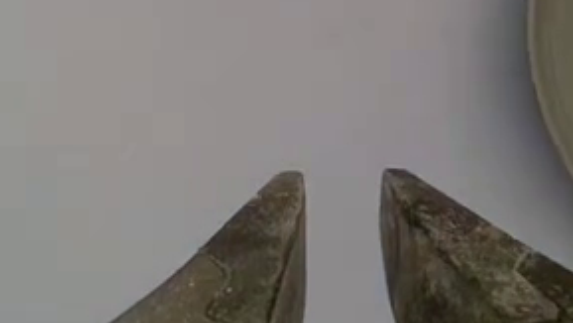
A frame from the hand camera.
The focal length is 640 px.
How far is the surface at [284, 88] from me, looking through this camera?
24.5 centimetres
For this image, determine the depth of the surface at [173, 82].
24.1 centimetres
please estimate depth for the surface at [203, 209]
24.3 centimetres
How much farther from the viewer is the surface at [94, 193] than the surface at [195, 292]?
17.2 centimetres
